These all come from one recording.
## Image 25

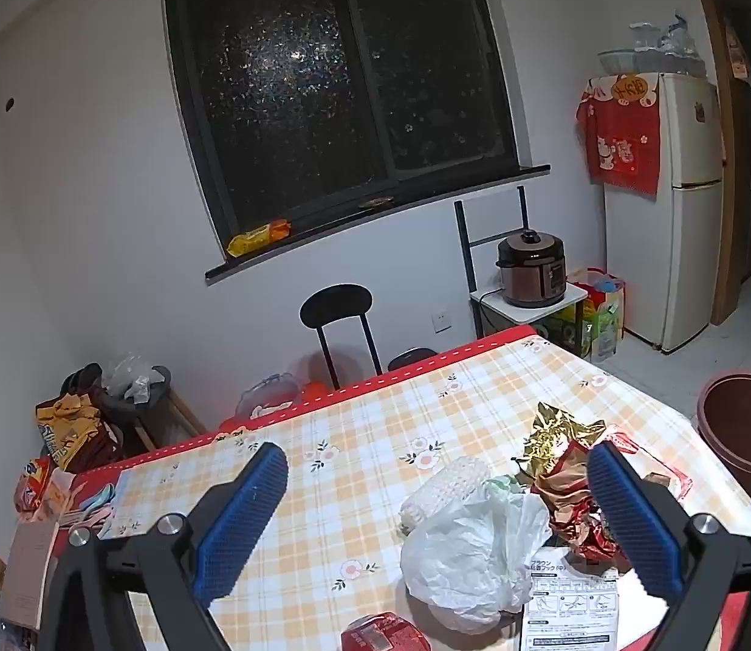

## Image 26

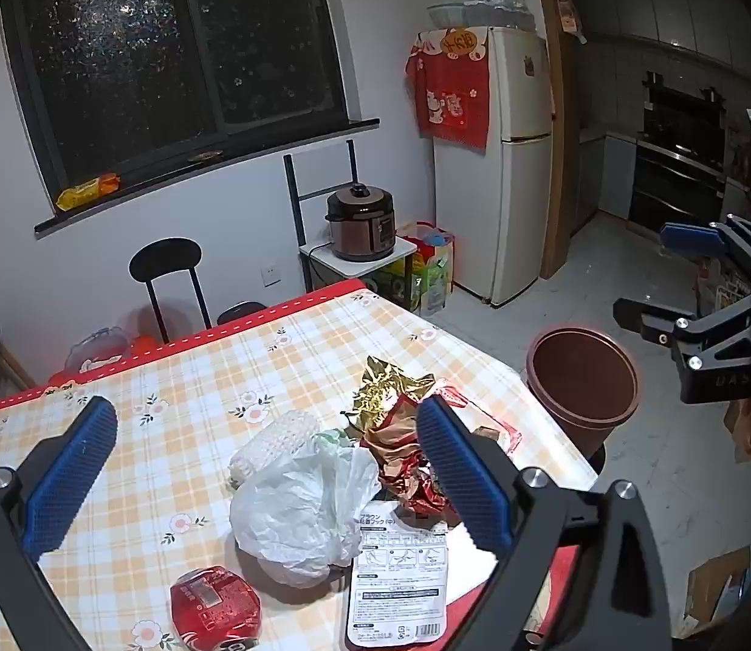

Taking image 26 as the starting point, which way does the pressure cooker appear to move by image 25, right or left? right
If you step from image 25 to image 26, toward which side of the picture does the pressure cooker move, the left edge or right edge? left edge
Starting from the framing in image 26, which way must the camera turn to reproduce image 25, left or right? left
